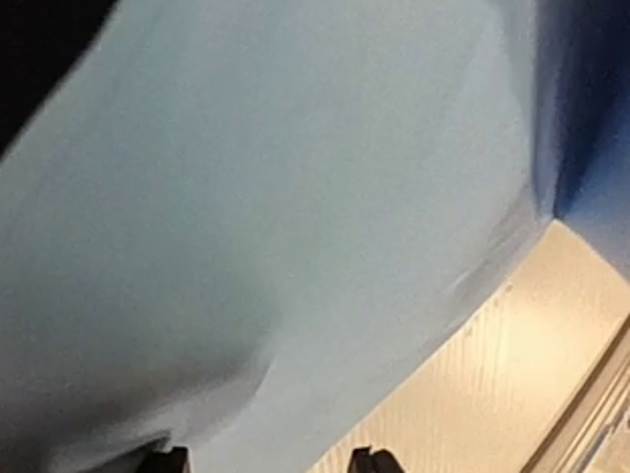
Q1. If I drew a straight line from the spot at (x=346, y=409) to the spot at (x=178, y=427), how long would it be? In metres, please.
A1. 0.061 m

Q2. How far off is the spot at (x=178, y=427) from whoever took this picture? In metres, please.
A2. 0.130 m

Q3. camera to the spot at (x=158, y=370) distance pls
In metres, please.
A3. 0.119 m

